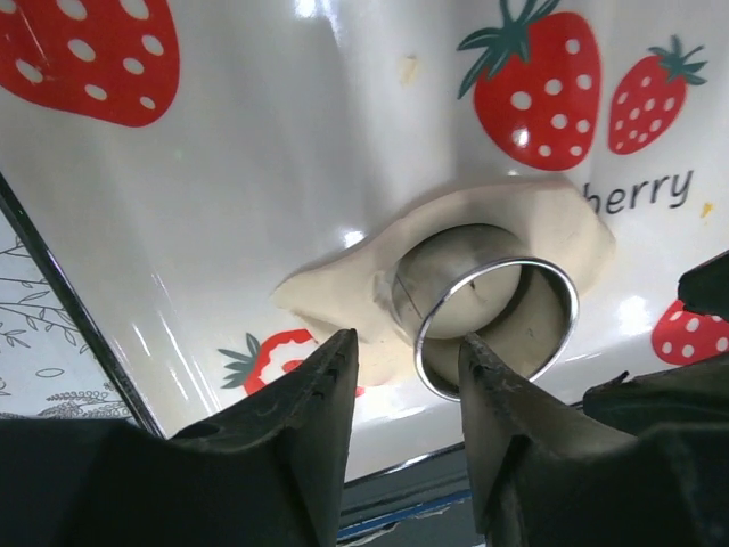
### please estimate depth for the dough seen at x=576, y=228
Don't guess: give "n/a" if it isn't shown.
18.4cm.

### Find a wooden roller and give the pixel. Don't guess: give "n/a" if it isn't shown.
n/a

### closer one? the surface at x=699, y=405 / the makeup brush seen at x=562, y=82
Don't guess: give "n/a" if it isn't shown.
n/a

